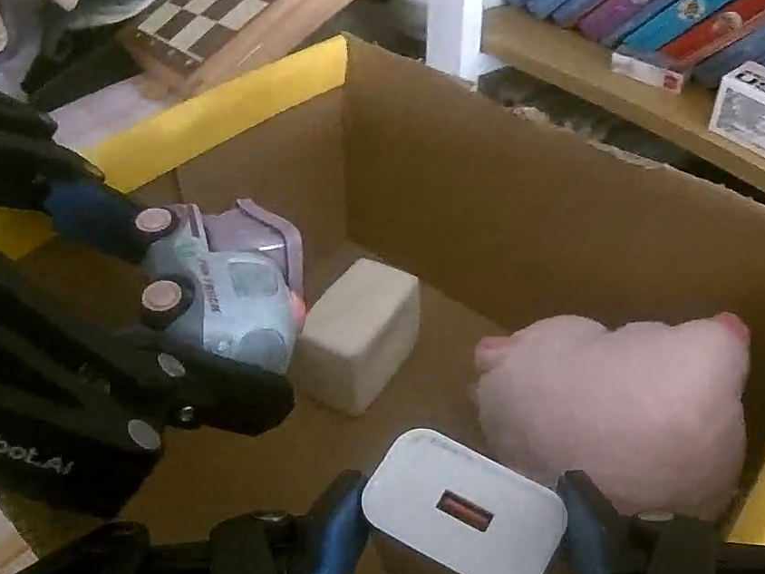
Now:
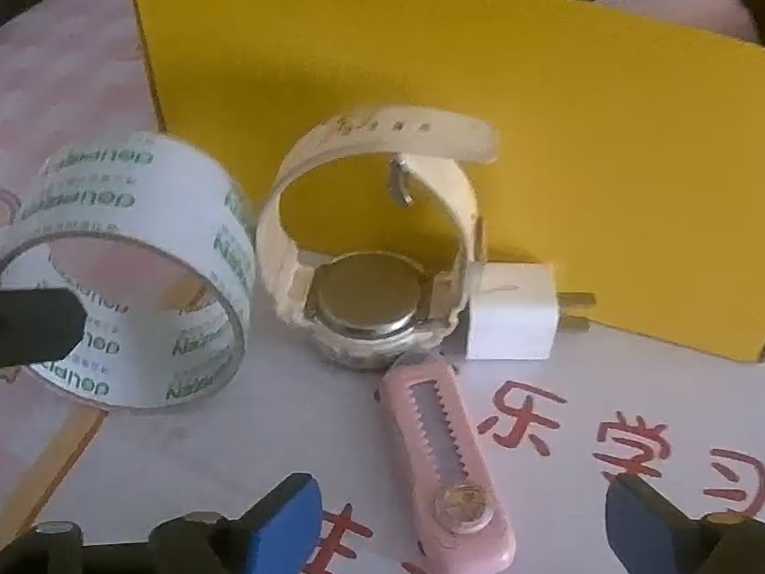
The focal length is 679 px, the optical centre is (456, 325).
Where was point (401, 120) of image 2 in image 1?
out of view
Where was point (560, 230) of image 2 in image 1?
out of view
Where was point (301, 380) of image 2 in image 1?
out of view
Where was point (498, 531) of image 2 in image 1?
out of view
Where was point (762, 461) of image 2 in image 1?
out of view
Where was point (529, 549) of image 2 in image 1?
out of view
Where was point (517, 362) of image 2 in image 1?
out of view
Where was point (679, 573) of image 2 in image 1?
on the gripper
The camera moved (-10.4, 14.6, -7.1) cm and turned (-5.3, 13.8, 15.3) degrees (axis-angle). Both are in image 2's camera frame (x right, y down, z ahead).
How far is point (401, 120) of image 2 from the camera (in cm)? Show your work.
Same point in image 1: out of view, so can't triangulate
Depth by eye ≈ 17.9 cm
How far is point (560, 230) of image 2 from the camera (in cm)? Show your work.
Same point in image 1: out of view, so can't triangulate
Depth by eye ≈ 21.6 cm
